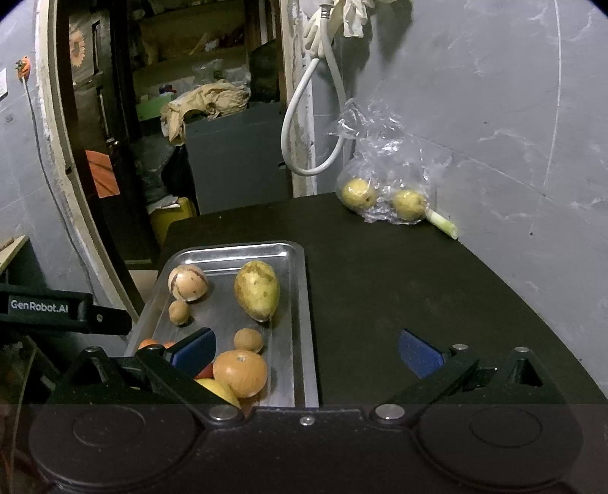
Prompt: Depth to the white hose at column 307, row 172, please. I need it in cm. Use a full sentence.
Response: Looking through the camera, the white hose at column 307, row 172 is about 72.2 centimetres away.

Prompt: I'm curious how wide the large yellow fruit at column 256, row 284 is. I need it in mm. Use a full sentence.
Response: The span of the large yellow fruit at column 256, row 284 from edge to edge is 59 millimetres.

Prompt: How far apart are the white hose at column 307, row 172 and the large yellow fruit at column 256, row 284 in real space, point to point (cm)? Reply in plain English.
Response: Straight-line distance, the white hose at column 307, row 172 to the large yellow fruit at column 256, row 284: 49.7 centimetres.

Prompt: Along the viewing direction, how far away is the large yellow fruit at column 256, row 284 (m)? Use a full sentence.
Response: The distance between the lens and the large yellow fruit at column 256, row 284 is 0.301 metres.

